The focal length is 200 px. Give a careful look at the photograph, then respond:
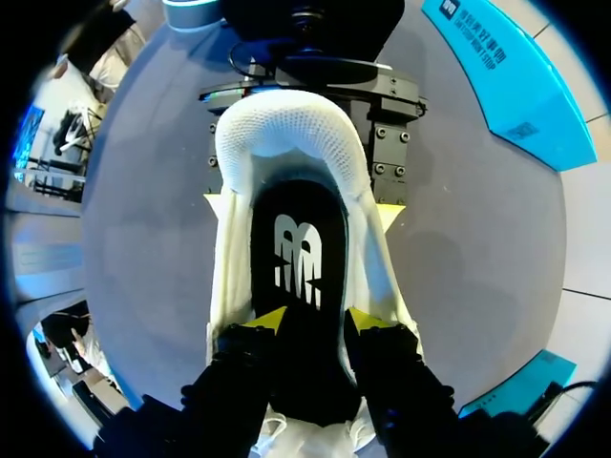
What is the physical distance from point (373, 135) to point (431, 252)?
0.120m

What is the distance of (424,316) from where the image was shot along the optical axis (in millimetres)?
162

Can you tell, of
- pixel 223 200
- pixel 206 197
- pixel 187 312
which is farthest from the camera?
pixel 187 312

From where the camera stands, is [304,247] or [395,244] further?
[395,244]

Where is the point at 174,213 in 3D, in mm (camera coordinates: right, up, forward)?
(-140, 21, 158)

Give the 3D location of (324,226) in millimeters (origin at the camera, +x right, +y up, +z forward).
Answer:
(3, 4, 111)

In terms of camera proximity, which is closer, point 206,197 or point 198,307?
point 206,197

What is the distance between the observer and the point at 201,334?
15.7 centimetres

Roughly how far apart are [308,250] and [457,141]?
19.9 cm

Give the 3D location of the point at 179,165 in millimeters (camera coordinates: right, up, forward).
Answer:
(-141, 70, 158)

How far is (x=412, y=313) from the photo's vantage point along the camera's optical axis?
16.2 cm

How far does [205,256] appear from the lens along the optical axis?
0.158m

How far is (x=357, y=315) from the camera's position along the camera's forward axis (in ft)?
0.315

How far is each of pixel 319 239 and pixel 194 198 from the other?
12.9cm

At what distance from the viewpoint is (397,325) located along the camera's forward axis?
0.082 meters

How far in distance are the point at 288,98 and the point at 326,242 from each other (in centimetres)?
7.9

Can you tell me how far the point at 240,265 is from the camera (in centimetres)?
8.8

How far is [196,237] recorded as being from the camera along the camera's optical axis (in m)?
0.158

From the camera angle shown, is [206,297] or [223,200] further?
[206,297]

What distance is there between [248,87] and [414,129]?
0.515ft

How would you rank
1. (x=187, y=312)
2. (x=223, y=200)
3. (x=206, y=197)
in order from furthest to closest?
(x=187, y=312), (x=206, y=197), (x=223, y=200)

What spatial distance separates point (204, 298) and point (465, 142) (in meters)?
0.316

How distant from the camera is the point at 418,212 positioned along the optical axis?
0.162 meters
